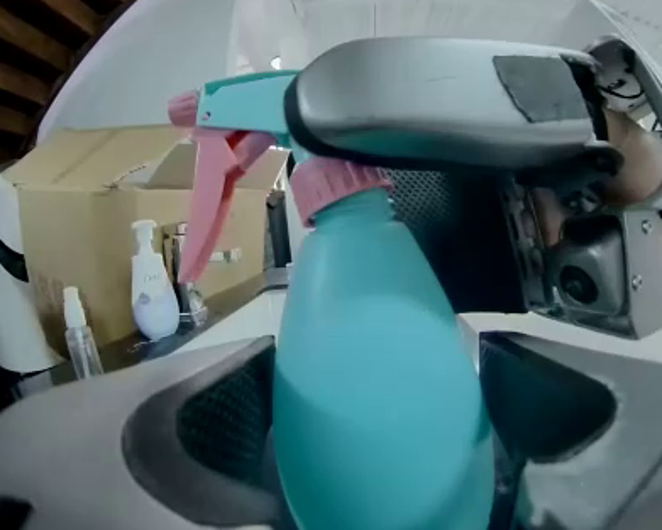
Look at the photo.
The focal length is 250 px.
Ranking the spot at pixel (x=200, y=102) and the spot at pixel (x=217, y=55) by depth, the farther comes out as the spot at pixel (x=217, y=55).
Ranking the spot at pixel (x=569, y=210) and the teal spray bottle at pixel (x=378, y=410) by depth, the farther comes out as the spot at pixel (x=569, y=210).
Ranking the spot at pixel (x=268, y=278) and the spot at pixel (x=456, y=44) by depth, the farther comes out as the spot at pixel (x=268, y=278).
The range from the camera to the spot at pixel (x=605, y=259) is 58 mm.
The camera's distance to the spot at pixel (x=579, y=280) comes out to 72 mm.
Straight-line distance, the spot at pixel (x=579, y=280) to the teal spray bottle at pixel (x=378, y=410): 90 mm.
